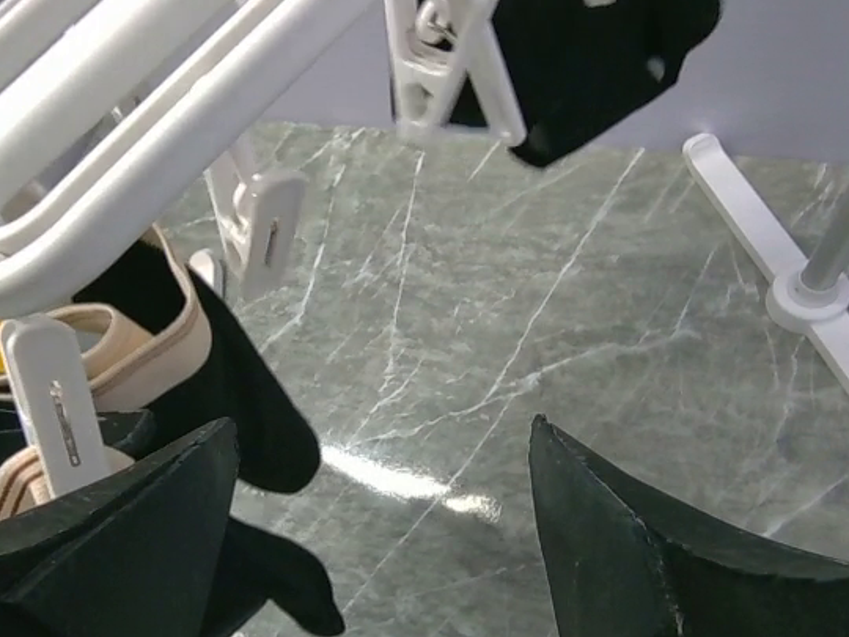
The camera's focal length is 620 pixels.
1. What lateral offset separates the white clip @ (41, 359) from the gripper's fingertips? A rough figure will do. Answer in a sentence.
To be in line with the white clip @ (41, 359), the fingertips should slide 3 in to the left.
